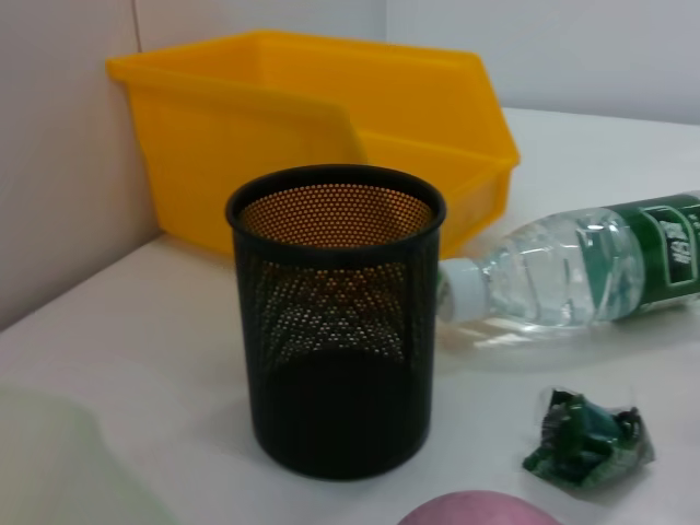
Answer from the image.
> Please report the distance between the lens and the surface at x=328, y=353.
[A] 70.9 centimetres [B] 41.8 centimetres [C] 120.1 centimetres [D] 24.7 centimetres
D
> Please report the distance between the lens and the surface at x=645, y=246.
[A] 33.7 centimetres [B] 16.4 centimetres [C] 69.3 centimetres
A
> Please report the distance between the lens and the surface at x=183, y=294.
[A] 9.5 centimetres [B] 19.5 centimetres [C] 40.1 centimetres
C
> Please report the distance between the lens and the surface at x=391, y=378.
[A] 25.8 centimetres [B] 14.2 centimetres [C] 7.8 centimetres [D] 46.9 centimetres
A
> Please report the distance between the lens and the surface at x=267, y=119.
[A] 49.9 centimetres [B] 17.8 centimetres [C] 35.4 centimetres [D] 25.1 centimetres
C
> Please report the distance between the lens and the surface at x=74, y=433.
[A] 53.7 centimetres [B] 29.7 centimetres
B
